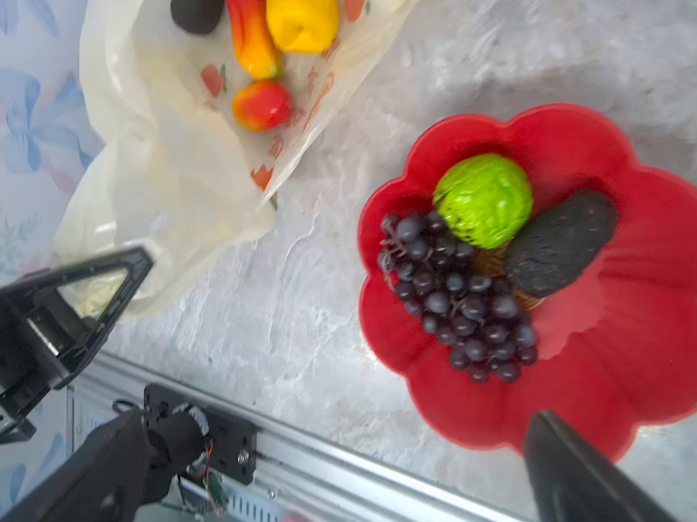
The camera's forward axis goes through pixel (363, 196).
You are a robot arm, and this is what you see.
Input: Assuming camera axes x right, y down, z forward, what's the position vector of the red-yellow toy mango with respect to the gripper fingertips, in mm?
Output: [-92, -228, 333]
